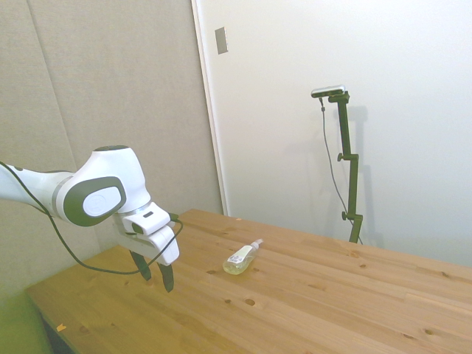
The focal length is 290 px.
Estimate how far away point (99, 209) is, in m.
0.530
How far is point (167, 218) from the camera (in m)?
0.612
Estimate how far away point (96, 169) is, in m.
0.549
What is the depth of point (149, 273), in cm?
73.6
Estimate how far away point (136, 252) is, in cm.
70.3
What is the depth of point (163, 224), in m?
0.604
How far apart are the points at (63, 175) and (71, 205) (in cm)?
11.3
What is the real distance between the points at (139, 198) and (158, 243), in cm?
10.2
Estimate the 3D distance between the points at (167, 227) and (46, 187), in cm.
24.4
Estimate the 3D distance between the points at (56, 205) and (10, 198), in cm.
8.3
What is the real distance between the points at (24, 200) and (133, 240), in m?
0.225
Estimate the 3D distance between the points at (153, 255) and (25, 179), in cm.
28.3
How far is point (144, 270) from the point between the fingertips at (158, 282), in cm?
4.9
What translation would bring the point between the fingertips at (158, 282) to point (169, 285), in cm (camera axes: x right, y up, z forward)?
3.4, 0.7, -3.7
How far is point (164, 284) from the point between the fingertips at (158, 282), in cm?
5.3
